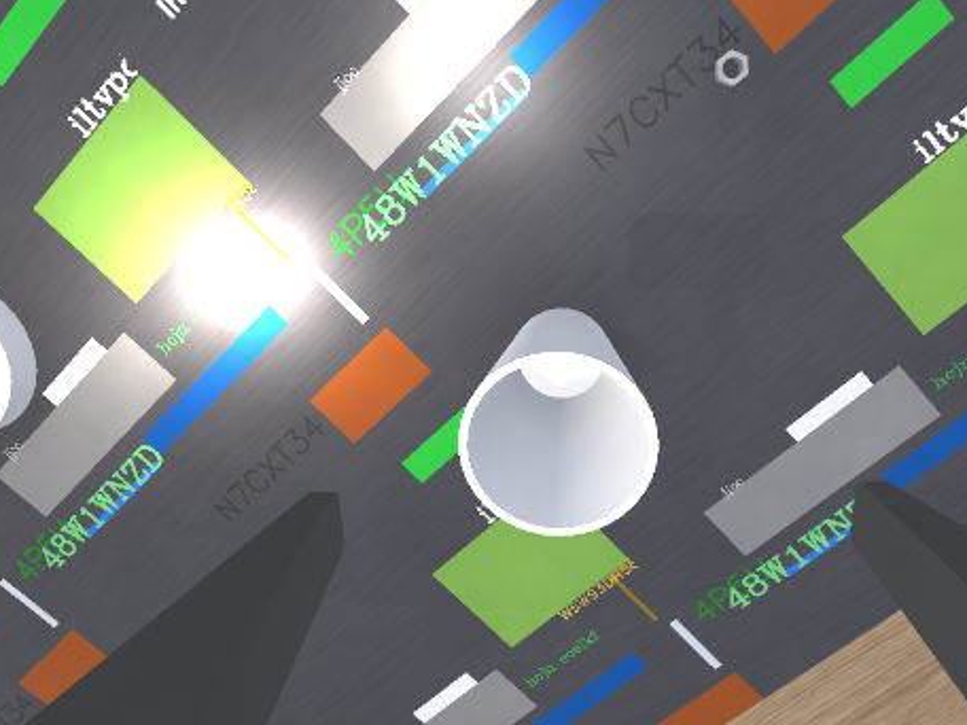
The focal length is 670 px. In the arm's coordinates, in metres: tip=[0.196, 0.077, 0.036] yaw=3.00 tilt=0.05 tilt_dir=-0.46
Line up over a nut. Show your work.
Nut: pixel (741, 62)
Going straight down, the gripper lands at: (584, 347)
Offset right in the picture ≈ 0.070 m
Offset up in the picture ≈ 0.108 m
Picture right, in the arm's axes = (cos(yaw), sin(yaw)) = (cos(3.00), sin(3.00)) = (-0.990, 0.141)
Picture up, in the arm's axes = (-sin(yaw), cos(yaw)) = (-0.141, -0.990)
Move = offset right × picture right + offset up × picture up = 0.070 × (-0.990, 0.141) + 0.108 × (-0.141, -0.990) = (-0.085, -0.097) m
New position = tip + move = (0.196, 0.077) + (-0.085, -0.097) = (0.111, -0.020) m
Distance to move = √((-0.085)² + (-0.097)²) = 0.129 m
Already lined up (within 0.02 m)? 0.129 ≥ 0.02, so no
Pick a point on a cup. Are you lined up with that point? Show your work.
Cup: pixel (558, 431)
Going straight down, the gripper lands at: (584, 347)
Offset right in the picture ≈ -0.011 m
Offset up in the picture ≈ -0.051 m
Picture right, in the arm's axes = (cos(yaw), sin(yaw)) = (cos(3.00), sin(3.00)) = (-0.990, 0.141)
Picture up, in the arm's axes = (-sin(yaw), cos(yaw)) = (-0.141, -0.990)
Move = offset right × picture right + offset up × picture up = -0.011 × (-0.990, 0.141) + (-0.051) × (-0.141, -0.990) = (0.018, 0.049) m
New position = tip + move = (0.196, 0.077) + (0.018, 0.049) = (0.214, 0.126) m
Distance to move = √(0.018² + 0.049²) = 0.052 m
Lined up (within 0.02 m)? 0.052 ≥ 0.02, so no
